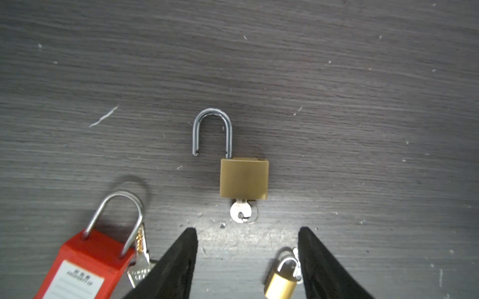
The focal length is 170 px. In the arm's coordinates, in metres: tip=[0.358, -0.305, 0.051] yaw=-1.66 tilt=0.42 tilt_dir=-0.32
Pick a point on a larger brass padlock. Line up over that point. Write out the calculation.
Larger brass padlock: at (243, 178)
Spot straight below the gripper: (239, 211)
Error right in the picture ≈ 0.003 m
Error up in the picture ≈ 0.025 m
Picture right, in the arm's axes = (cos(yaw), sin(yaw)) = (cos(-1.66), sin(-1.66)) = (-0.089, -0.996)
Picture up, in the arm's axes = (-sin(yaw), cos(yaw)) = (0.996, -0.089)
Move = error right · picture right + error up · picture up = 0.003 · (-0.089, -0.996) + 0.025 · (0.996, -0.089) = (0.025, -0.005) m
Target = tip + move = (0.358, -0.305) + (0.025, -0.005) = (0.383, -0.310) m
Length of the move = √(0.025² + (-0.005)²) = 0.025 m
Lined up before the move (within 0.02 m)? 0.025 ≥ 0.02, so no
